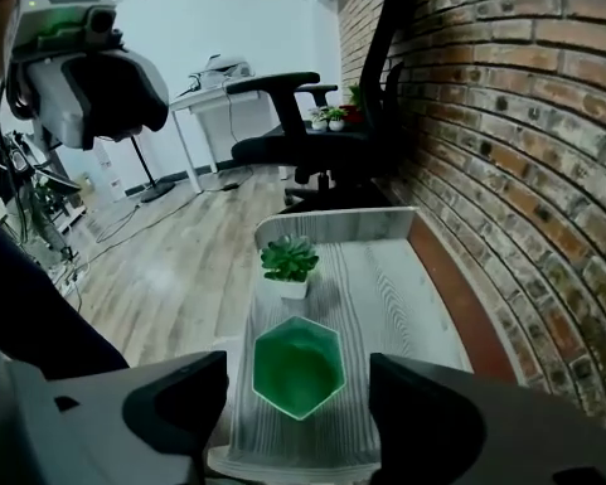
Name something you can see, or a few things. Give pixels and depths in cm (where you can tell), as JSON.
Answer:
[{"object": "low grey table", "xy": [339, 306], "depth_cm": 24.7}, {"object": "green hexagonal cup", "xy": [297, 368]}]

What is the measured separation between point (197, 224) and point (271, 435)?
126.5 cm

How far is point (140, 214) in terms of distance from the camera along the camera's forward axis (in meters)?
1.468

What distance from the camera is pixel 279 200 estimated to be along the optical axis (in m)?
1.288

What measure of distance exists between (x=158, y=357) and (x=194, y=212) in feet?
3.479

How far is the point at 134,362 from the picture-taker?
1.605 feet

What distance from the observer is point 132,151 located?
1.738 metres

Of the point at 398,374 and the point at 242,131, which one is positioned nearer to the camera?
the point at 398,374

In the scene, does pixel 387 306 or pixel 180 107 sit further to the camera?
pixel 180 107

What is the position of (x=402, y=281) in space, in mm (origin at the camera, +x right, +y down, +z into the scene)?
(152, 57, 269)

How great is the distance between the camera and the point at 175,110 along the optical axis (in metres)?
1.144

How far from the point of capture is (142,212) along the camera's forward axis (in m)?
1.495

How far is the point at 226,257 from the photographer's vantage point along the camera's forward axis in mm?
893

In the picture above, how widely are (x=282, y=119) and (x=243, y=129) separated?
1566 mm

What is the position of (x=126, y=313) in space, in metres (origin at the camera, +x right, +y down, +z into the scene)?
(-0.830, 0.312, 0.663)

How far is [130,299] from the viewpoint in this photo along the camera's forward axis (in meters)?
0.725

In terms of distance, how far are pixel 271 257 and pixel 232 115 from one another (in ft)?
6.551
